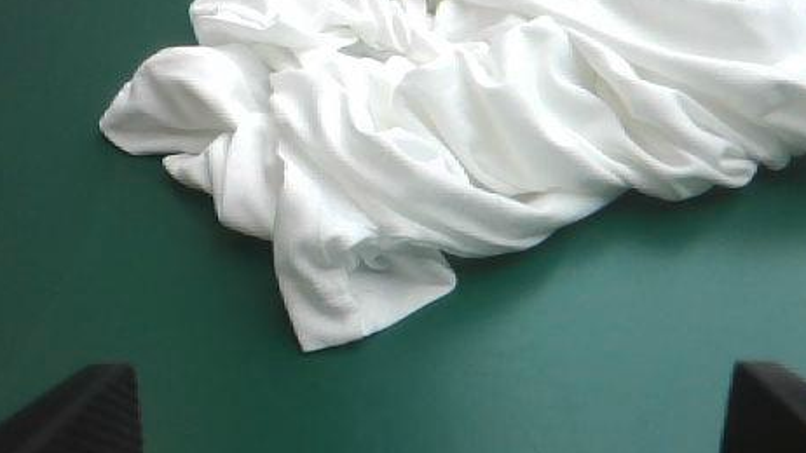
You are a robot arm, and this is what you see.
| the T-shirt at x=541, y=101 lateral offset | 4.4 centimetres to the right |
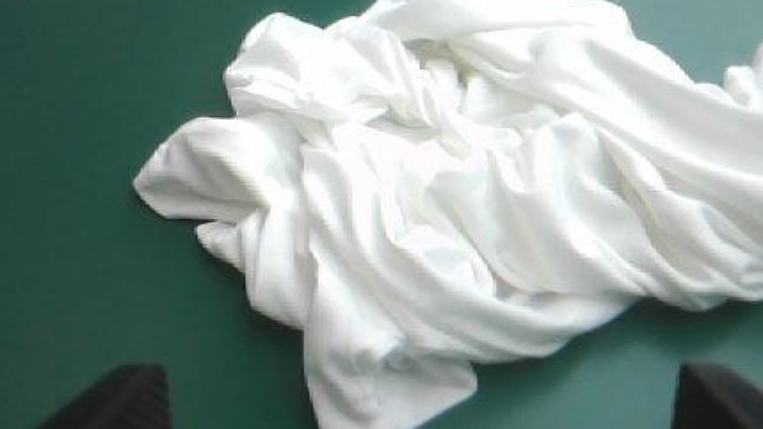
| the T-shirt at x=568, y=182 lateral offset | 6.0 centimetres to the right |
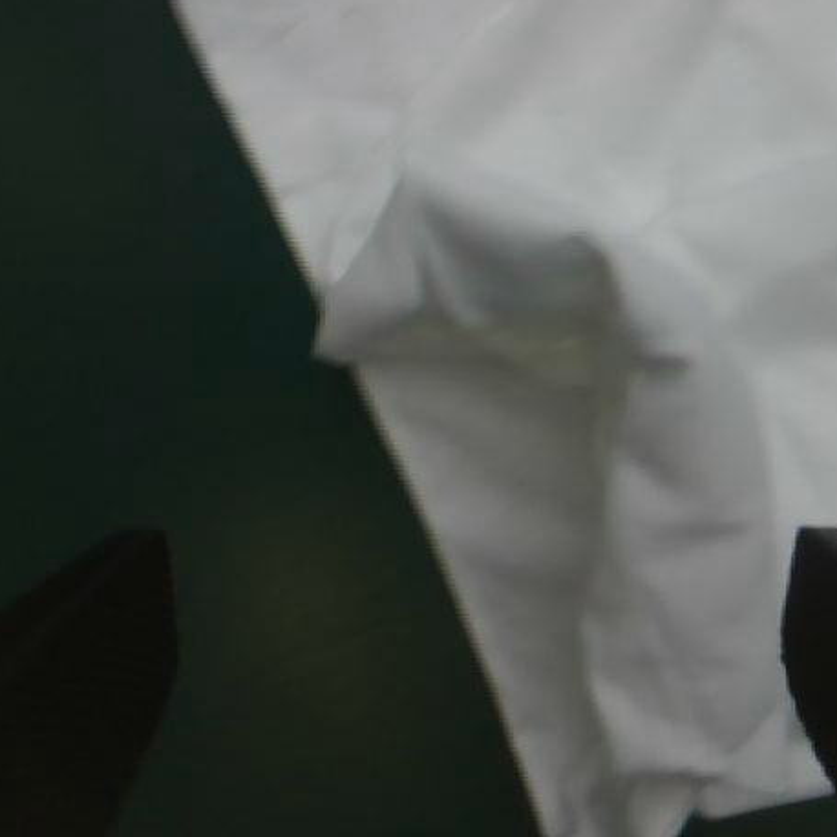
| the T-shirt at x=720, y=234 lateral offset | 7.1 centimetres to the right |
